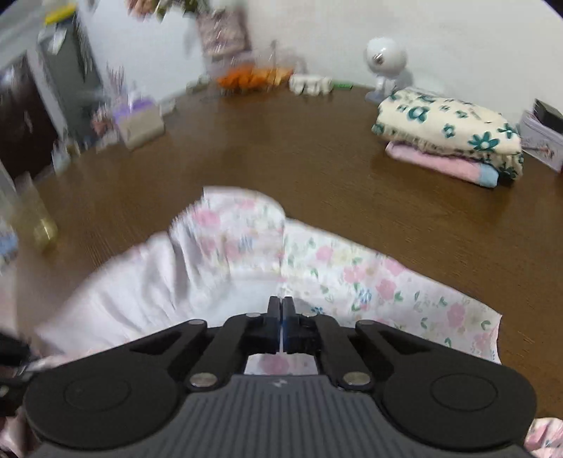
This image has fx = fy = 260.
### Going by depth from the camera, is the surface at column 323, row 333 the nearer one relative to the brown wooden table at column 317, row 148?
Yes.

### i need the depth for the surface at column 377, row 53
Tell me briefly.
36.5 cm.

### closer to camera: the surface at column 164, row 40 or the surface at column 410, row 271? Tell me briefly.
That would be the surface at column 410, row 271.

### Estimate the distance from the camera to the surface at column 138, row 146. Tell me briefly.
That's 46.5 cm.

